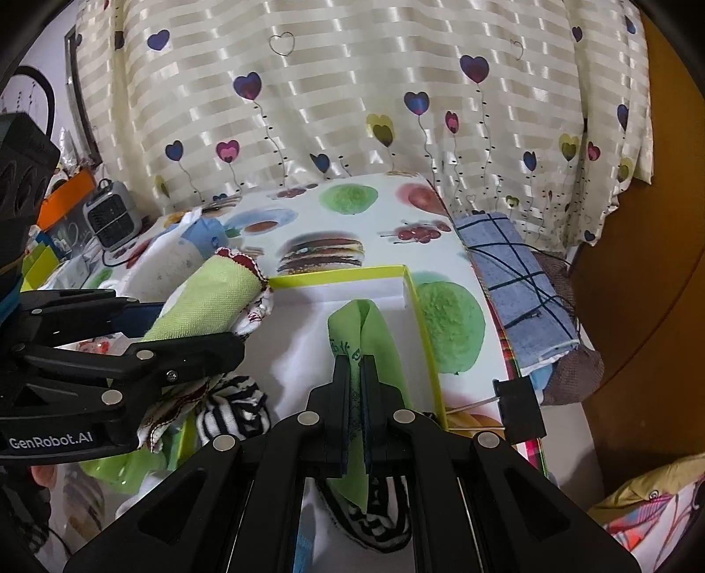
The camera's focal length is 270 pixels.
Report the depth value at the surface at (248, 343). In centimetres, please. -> Roughly 21.6 cm.
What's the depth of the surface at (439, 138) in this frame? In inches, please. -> Estimated at 17.5 in.
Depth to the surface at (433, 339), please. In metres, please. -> Estimated at 0.202 m.
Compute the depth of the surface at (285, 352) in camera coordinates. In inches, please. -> Approximately 8.1 in.
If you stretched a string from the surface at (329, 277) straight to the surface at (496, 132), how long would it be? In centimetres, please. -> It's about 52.6 cm.
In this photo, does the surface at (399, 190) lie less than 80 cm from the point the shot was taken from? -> yes
